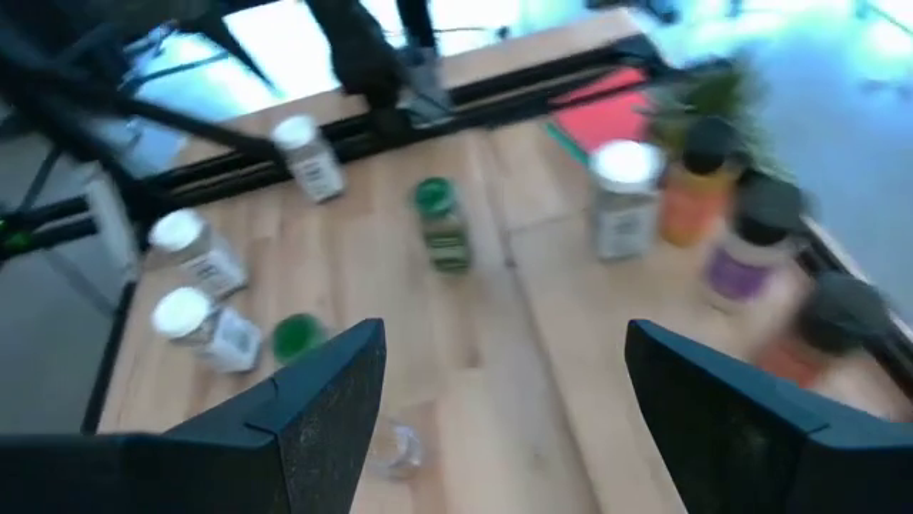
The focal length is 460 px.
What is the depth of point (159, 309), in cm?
40.9
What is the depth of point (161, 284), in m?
0.576
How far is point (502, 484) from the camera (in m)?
0.377
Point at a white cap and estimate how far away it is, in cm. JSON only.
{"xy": [181, 311], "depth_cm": 40.6}
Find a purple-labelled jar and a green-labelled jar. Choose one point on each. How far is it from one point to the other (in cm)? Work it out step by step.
Purple-labelled jar: pixel (756, 247), depth ≈ 31.0 cm
Green-labelled jar: pixel (445, 229), depth ≈ 44.1 cm
Offset across the image ≈ 21.6 cm
Depth offset = 44.1 - 31.0 = 13.1 cm
Distance = sqrt(offset across the image^2 + depth offset^2) = sqrt(21.6^2 + 13.1^2) = 25.3 cm
